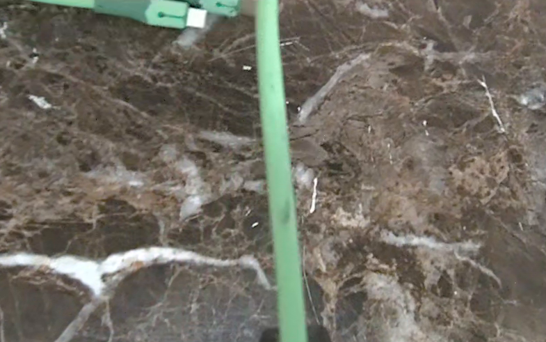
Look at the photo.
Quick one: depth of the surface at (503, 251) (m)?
0.209
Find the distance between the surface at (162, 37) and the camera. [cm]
17.1
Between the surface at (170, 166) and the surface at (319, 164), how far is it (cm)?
5.7
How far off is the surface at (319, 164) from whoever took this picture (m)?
0.187
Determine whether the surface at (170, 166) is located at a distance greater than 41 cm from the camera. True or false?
False.
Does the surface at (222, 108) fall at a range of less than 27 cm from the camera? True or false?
True.
